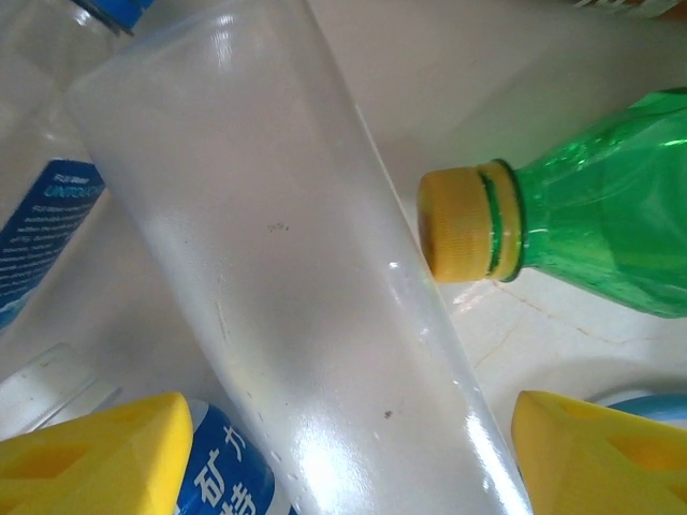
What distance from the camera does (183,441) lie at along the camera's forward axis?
0.091m

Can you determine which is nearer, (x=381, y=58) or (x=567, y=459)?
(x=567, y=459)

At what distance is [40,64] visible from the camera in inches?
3.75

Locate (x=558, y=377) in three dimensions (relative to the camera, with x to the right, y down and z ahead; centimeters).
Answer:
(7.9, 4.4, 15.5)

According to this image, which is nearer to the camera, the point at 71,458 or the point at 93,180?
the point at 71,458

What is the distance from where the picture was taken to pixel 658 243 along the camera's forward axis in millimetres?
93

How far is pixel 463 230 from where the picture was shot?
0.325 feet

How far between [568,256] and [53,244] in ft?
0.436

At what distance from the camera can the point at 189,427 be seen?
0.095 meters

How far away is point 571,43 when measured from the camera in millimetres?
131

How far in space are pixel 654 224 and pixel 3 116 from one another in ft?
0.474

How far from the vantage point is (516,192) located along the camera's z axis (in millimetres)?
99

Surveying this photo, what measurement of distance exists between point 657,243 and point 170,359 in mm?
150

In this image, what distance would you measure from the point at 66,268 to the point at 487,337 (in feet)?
0.490

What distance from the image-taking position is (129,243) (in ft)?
0.466

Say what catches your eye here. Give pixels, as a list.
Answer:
- clear smooth plastic bottle (290, 268)

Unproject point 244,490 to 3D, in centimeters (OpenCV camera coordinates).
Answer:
(-2.6, 6.2, 11.1)

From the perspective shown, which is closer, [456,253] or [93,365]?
[456,253]
